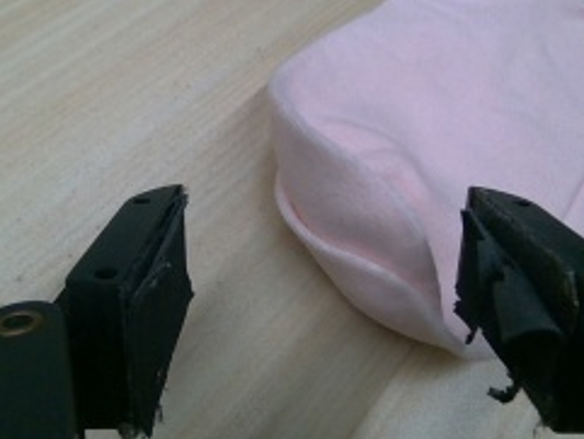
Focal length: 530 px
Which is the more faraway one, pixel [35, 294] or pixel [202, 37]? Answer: Pixel [202, 37].
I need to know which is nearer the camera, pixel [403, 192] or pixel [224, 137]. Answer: Pixel [403, 192].
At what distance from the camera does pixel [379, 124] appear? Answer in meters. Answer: 0.134 m.
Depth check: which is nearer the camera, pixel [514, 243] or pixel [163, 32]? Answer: Pixel [514, 243].
